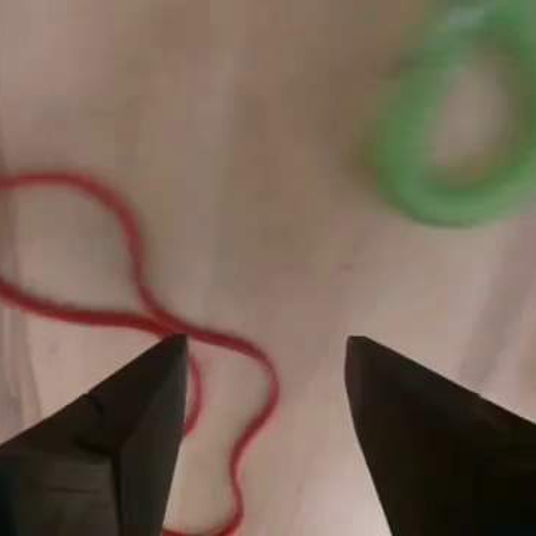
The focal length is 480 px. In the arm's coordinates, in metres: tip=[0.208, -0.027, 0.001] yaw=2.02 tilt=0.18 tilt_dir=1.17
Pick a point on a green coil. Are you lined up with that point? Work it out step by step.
Green coil: at (484, 134)
Spot straight below the gripper: (264, 315)
Error right in the picture ≈ 0.049 m
Error up in the picture ≈ 0.044 m
Picture right, in the arm's axes = (cos(yaw), sin(yaw)) = (cos(2.02), sin(2.02)) = (-0.434, 0.901)
Picture up, in the arm's axes = (-sin(yaw), cos(yaw)) = (-0.901, -0.434)
Move = error right × picture right + error up × picture up = 0.049 × (-0.434, 0.901) + 0.044 × (-0.901, -0.434) = (-0.061, 0.025) m
Goal = tip + move = (0.208, -0.027) + (-0.061, 0.025) = (0.147, -0.002) m
Length of the move = √((-0.061)² + 0.025²) = 0.066 m
Lined up (within 0.02 m)? 0.066 ≥ 0.02, so no
